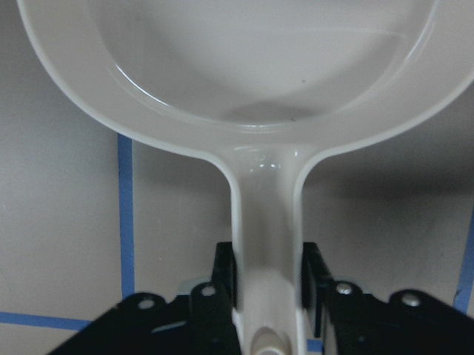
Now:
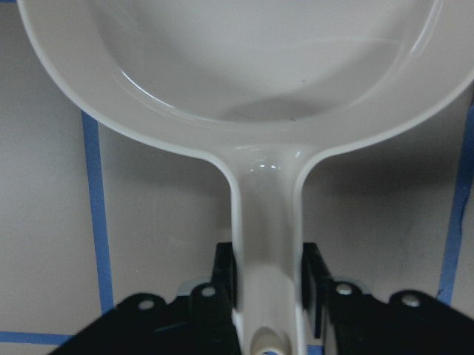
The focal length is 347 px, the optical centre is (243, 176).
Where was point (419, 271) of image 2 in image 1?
[438, 271]
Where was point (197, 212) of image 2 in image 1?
[222, 203]
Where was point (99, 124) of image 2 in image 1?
hidden
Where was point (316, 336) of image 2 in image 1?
on the gripper
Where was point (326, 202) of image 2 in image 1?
[349, 197]
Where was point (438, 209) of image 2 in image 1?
[459, 209]
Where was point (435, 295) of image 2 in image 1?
[454, 295]
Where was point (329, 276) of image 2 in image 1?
on the gripper
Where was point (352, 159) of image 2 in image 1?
[377, 156]
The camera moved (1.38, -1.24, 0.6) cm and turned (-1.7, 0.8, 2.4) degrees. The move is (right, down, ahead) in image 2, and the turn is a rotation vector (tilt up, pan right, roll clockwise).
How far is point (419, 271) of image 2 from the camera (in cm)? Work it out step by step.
Same point in image 1: (438, 271)
Lens distortion: small
Without the rotation = (438, 271) rotated by (1.7, -0.8, -2.4) degrees = (434, 251)
Shift in y = 251 - 271 = -20 px
Pixels from centre = 251 - 176 = 75 px
Depth = (focal length * move down - pixels from centre * move ahead) / shift = (347 * (-1.24) - 75 * 0.6) / (-20) = (-430.28 - 45) / (-20) = -475.28 / (-20) = 23.8 cm
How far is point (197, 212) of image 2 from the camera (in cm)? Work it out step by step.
Same point in image 1: (222, 203)
Lens distortion: small
Without the rotation = (222, 203) rotated by (1.7, -0.8, -2.4) degrees = (218, 194)
Shift in x = 218 - 197 = 21 px
Pixels from centre = 218 - 243 = -25 px
Depth = (focal length * move right - pixels from centre * move ahead) / shift = (347 * 1.38 - (-25) * 0.6) / 21 = (478.86 - (-15)) / 21 = 493.86 / 21 = 23.5 cm
